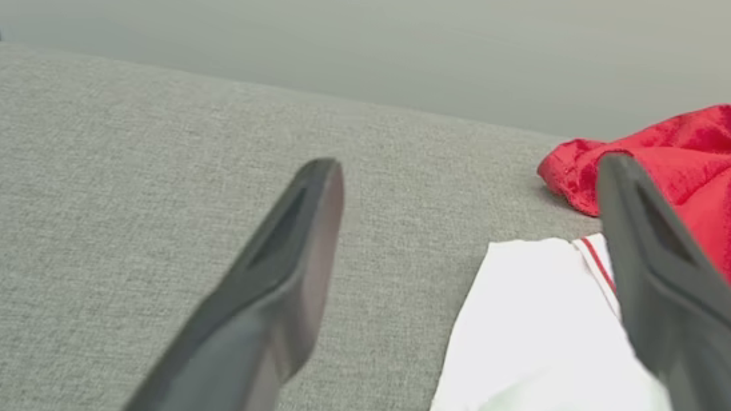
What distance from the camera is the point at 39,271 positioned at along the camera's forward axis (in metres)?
0.274

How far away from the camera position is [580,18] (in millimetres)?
626

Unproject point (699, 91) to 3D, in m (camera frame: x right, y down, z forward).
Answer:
(0.361, -0.122, 0.659)

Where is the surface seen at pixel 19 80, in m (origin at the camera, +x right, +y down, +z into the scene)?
(-0.198, -0.073, 0.392)

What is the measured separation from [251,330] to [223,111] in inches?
13.19

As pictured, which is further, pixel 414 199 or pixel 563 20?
pixel 563 20

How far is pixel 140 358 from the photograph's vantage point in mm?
250

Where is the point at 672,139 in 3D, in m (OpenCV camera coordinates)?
(0.205, -0.043, 0.412)

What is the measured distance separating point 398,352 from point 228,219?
0.104 metres

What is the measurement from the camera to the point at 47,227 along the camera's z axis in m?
0.293

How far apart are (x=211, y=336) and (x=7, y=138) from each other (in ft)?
1.017

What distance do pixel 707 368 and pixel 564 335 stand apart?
0.221m

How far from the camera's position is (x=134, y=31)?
0.685 m

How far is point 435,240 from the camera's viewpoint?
32.7 centimetres

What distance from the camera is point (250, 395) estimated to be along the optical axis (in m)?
0.075

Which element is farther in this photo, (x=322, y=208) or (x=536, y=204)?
(x=536, y=204)

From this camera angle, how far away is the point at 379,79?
691mm

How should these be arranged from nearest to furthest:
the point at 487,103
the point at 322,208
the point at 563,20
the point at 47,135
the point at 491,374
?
1. the point at 322,208
2. the point at 491,374
3. the point at 47,135
4. the point at 563,20
5. the point at 487,103

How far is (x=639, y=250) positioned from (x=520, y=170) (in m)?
0.330

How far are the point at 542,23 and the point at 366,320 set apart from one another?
459 mm

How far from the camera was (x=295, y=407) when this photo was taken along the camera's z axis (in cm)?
24.4

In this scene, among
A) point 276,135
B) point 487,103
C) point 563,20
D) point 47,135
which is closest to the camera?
point 47,135

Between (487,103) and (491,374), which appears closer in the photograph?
(491,374)
